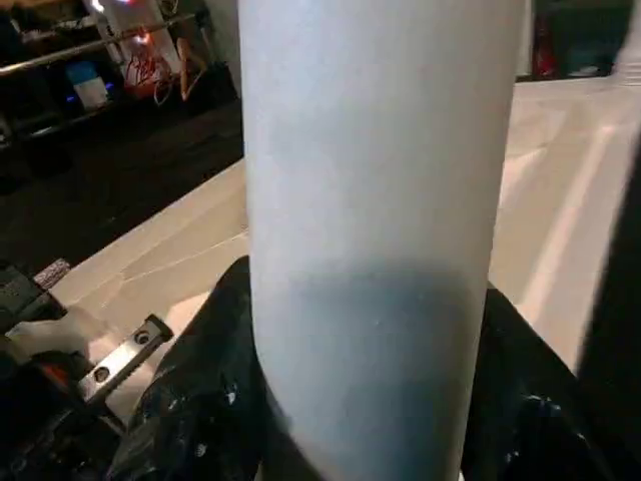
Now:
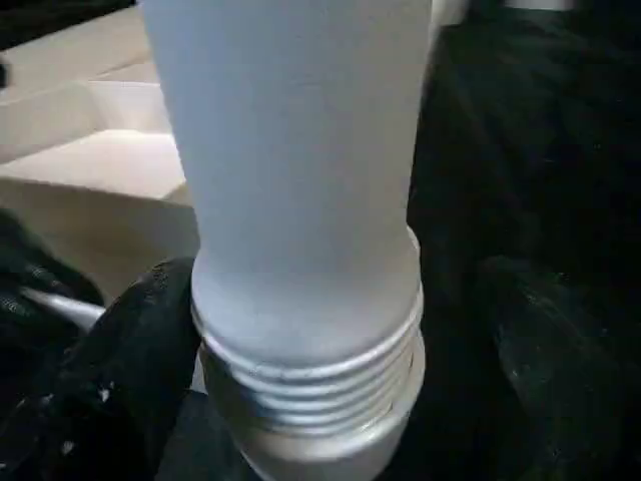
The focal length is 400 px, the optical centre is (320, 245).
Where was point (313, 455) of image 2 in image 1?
out of view
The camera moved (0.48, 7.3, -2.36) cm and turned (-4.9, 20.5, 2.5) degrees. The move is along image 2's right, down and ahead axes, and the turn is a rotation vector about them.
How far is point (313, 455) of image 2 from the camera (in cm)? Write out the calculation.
In image 1: out of view, so can't triangulate
Estimated depth ≈ 8.3 cm
